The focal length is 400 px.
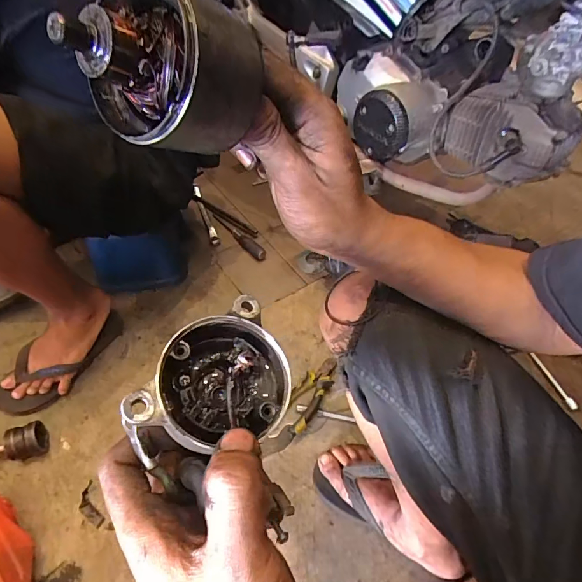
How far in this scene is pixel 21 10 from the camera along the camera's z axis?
51.5cm

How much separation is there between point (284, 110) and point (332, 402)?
60.5 cm

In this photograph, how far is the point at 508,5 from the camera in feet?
2.08

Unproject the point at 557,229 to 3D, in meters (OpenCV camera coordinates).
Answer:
(0.734, -0.166, 1.165)

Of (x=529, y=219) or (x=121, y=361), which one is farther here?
(x=529, y=219)

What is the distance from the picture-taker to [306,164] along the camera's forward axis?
0.22m

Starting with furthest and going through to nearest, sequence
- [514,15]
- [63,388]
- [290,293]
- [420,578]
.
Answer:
[290,293] → [63,388] → [514,15] → [420,578]

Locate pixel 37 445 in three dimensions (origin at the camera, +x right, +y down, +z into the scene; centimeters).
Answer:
(-41.9, 25.6, 62.9)

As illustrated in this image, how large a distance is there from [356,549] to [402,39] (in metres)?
0.83

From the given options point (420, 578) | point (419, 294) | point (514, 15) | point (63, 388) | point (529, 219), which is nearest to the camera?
point (419, 294)

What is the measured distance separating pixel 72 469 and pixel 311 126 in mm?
691

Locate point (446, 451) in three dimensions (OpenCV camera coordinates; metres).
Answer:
(0.130, 0.135, 0.340)

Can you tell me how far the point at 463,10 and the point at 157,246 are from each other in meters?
0.69

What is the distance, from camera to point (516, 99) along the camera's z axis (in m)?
0.69

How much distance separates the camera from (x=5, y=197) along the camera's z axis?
481 mm

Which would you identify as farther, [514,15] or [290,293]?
[290,293]

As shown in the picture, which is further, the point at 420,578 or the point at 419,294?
the point at 420,578

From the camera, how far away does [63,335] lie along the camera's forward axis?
28.54 inches

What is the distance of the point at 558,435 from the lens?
34.1 cm

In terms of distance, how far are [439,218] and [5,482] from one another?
1.14m

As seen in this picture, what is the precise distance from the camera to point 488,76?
2.496 ft

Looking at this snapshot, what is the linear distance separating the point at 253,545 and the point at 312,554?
553mm

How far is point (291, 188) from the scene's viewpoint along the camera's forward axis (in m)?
0.22
